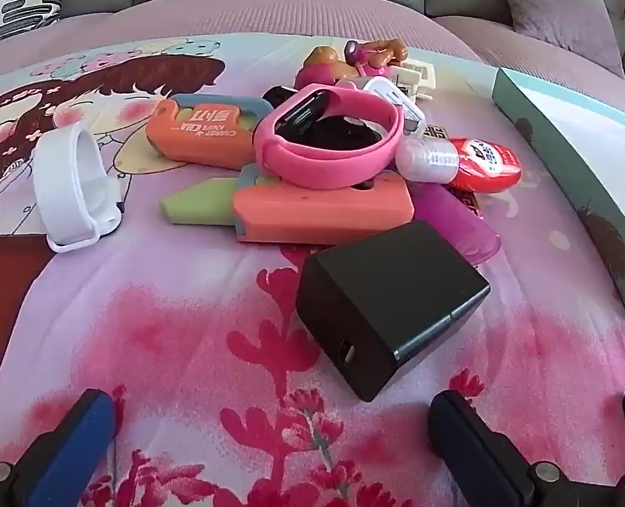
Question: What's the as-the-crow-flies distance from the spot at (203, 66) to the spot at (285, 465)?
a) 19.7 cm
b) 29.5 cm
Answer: b)

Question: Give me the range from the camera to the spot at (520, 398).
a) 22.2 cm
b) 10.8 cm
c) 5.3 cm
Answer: b)

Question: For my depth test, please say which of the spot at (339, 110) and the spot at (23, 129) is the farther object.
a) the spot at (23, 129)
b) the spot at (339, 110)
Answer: a)

